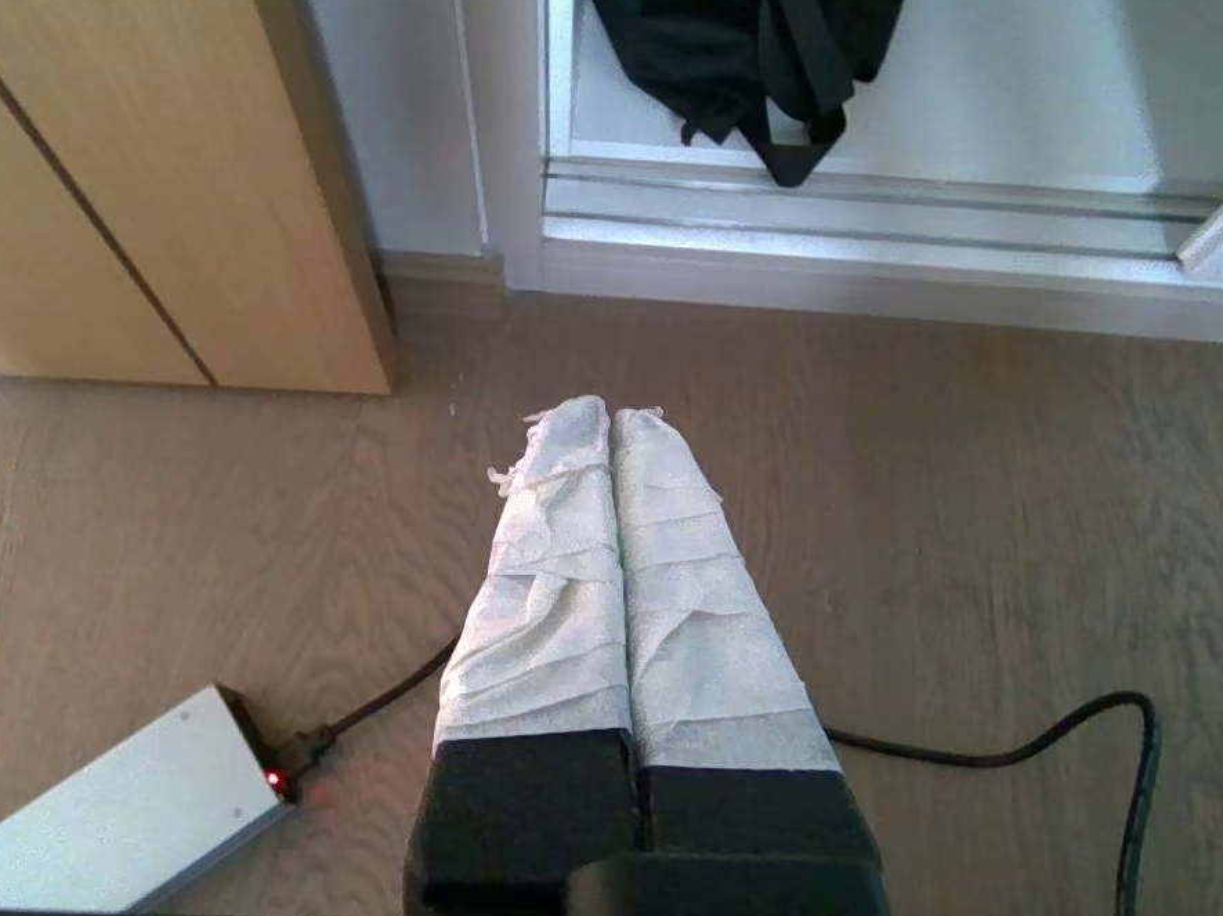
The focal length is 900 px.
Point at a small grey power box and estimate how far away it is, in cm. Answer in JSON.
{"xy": [160, 807], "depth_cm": 61.1}
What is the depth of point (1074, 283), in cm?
75.1
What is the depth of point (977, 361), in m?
0.790
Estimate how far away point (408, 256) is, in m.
0.769
